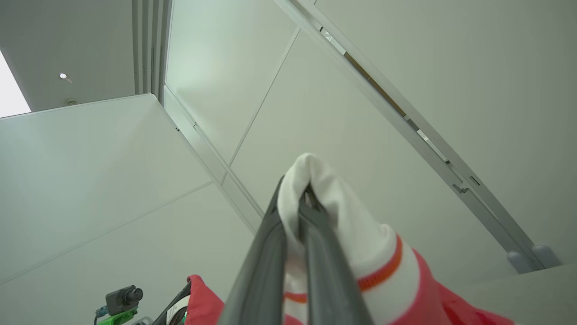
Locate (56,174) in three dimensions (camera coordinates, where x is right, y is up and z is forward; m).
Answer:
(-1.079, -0.059, 0.993)

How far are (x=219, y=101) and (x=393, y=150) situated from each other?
3.105ft

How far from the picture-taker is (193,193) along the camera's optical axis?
134.1 centimetres

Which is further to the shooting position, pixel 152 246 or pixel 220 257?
pixel 220 257

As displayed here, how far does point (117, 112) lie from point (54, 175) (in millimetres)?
552

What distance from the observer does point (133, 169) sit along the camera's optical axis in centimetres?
126.0

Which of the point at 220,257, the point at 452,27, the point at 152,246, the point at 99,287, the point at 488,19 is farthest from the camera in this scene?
the point at 220,257

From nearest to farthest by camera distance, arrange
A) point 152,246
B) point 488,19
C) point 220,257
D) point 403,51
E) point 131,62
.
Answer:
point 488,19
point 403,51
point 152,246
point 220,257
point 131,62

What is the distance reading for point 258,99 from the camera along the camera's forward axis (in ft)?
3.470

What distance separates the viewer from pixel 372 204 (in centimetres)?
86.6

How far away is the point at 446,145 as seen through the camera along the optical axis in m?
0.650

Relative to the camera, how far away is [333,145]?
0.893 metres

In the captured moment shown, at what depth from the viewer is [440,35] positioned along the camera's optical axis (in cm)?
58.0

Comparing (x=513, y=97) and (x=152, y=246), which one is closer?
(x=513, y=97)

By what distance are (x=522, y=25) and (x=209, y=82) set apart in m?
1.257

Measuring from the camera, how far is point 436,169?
0.688 meters

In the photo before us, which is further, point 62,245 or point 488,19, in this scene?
point 62,245

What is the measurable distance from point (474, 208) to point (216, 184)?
1284 mm

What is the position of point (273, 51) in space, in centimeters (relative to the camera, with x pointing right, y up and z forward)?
(-5.8, 45.7, 91.9)

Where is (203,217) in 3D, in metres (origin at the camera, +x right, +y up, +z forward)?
(-0.489, -0.323, 1.293)

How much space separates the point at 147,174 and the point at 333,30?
1221mm

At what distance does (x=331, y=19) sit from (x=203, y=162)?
1.136 m

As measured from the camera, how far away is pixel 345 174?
2.930 feet
